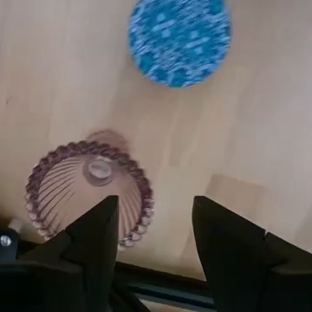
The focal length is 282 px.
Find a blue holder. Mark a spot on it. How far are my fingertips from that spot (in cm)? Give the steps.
Where the fingertips would meet: at (154, 208), depth: about 11.0 cm
Blue holder: at (179, 39), depth: about 16.8 cm
Forward = object depth - fingertip depth = 16.8 - 11.0 = 5.8 cm
Right of the fingertips: about 2.0 cm
Down from the fingertips: about -9.1 cm
Distance = sqrt(forward^2 + right^2 + down^2) = sqrt(5.8^2 + 2.0^2 + (-9.1)^2) = 11.0 cm
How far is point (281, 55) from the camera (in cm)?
20.7
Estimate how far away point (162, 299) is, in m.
0.259
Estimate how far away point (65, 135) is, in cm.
22.6
